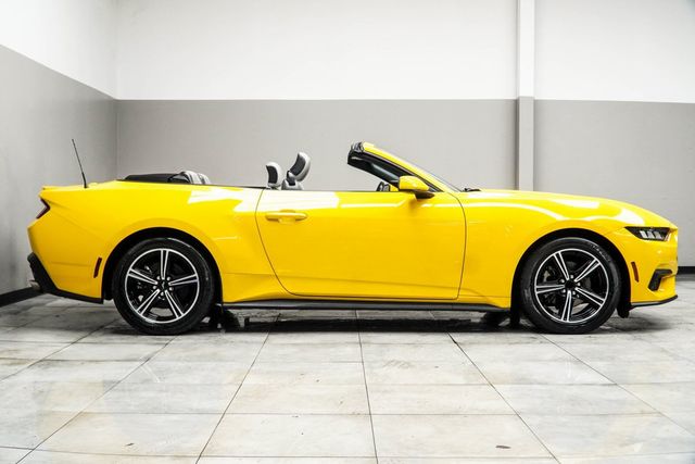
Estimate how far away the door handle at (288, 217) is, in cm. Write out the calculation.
Endpoints: (264, 216), (307, 216)
True size ≈ 28.5 cm
Apparent size = 307 − 264 = 43 px
Focal length ≈ 710 px
Distance from the camera = focal length × true size / apparent size = 710 × 28.5 / 43 = 470.6 cm
